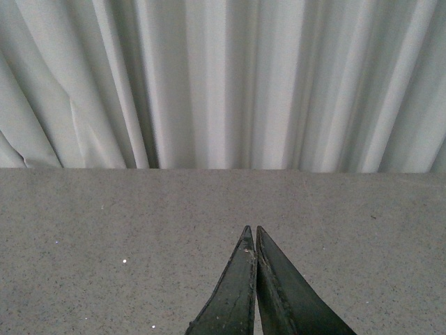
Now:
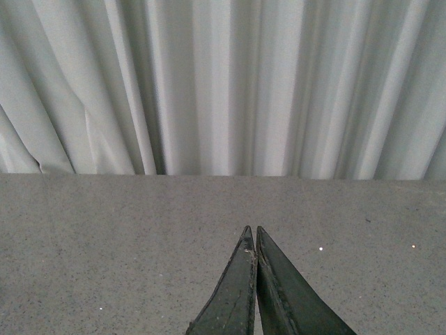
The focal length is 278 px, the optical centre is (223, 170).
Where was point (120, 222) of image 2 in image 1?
[110, 220]
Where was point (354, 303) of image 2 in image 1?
[361, 310]
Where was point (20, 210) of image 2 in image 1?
[2, 208]
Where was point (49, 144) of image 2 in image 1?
[32, 136]
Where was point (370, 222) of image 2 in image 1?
[375, 219]
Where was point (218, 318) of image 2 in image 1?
on the gripper
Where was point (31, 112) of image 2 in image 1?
[11, 102]
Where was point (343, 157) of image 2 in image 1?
[346, 149]
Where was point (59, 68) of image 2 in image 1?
[40, 53]
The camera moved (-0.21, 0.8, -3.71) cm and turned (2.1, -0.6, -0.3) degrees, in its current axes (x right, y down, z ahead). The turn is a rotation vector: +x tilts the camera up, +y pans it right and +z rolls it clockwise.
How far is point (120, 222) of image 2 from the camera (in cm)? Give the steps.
Match in image 1: (110, 220)
Lens distortion: small
Without the rotation = (110, 220) rotated by (-2.1, 0.6, 0.3) degrees = (112, 230)
Disparity in x = 112 - 120 = -8 px, too small to triangulate
Estimated depth ≈ 53.4 cm
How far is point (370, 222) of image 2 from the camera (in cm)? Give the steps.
Match in image 1: (375, 219)
Lens distortion: small
Without the rotation = (375, 219) rotated by (-2.1, 0.6, 0.3) degrees = (380, 231)
Disparity in x = 380 - 370 = 10 px
Pixels from centre = 380 - 223 = 157 px
Depth = (focal length · move right - pixels from centre · move ahead) / disparity = (278 · (-0.21) - 157 · (-3.71)) / 10 = (-58.38 - (-582.47)) / 10 = 524.09 / 10 = 52.4 cm
